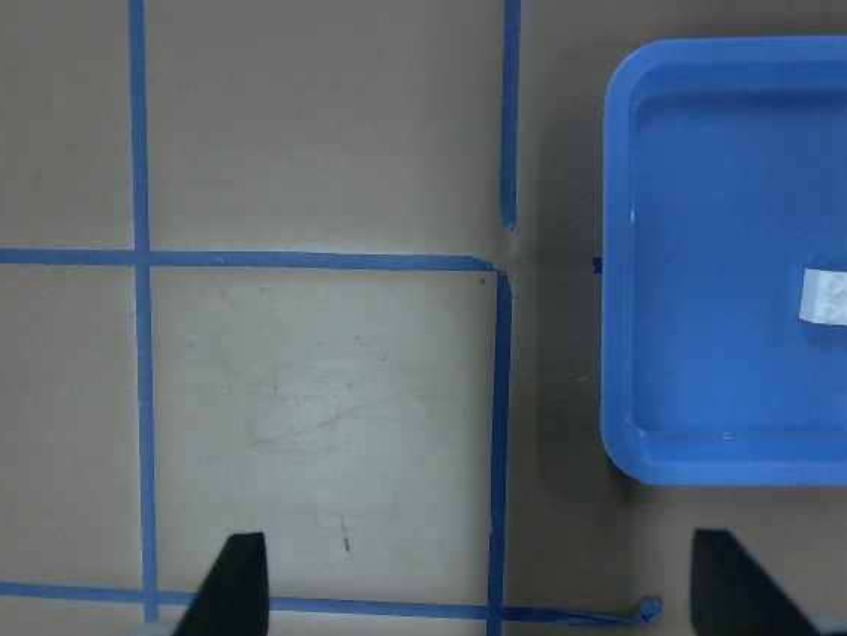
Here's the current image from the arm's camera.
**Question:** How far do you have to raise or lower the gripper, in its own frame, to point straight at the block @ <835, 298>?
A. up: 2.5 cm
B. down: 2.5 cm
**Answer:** A.

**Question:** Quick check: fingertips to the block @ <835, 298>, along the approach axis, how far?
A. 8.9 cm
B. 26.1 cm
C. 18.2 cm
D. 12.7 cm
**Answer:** B.

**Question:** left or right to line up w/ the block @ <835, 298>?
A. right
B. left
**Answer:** A.

